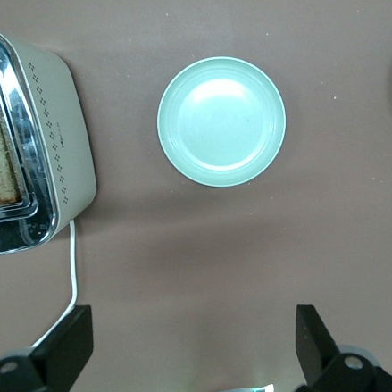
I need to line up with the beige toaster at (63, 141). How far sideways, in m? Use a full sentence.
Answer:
Measured left/right from the fingertips, the beige toaster at (63, 141) sits 0.183m to the left.
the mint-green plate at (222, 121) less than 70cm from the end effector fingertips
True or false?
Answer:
true
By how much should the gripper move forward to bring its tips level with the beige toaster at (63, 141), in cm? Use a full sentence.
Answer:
Ignoring sideways offset, the beige toaster at (63, 141) is ahead of the fingertips along the tool axis by 27.5cm.
